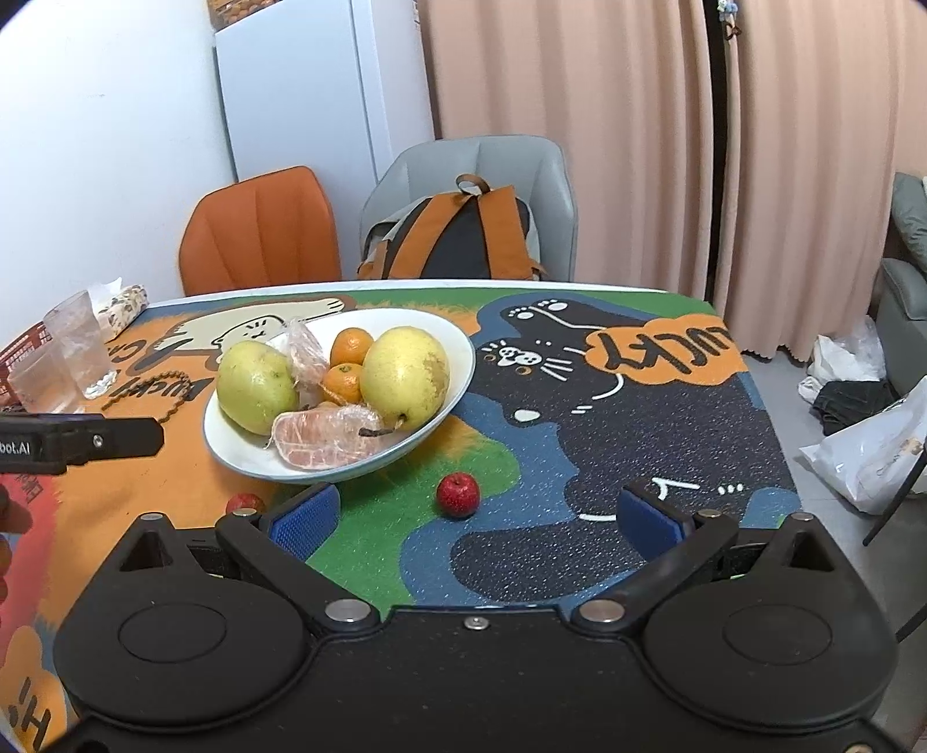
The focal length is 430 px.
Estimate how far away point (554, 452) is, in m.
0.272
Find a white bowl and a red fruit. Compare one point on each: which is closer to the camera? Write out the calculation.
White bowl: pixel (239, 450), depth ≈ 26.3 cm
Red fruit: pixel (458, 490), depth ≈ 22.9 cm
Compare the depths: 22.9 < 26.3
Closer: red fruit
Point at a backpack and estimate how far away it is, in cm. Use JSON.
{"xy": [462, 233], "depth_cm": 75.4}
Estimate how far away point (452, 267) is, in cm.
73.6
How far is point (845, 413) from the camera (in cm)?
112.4
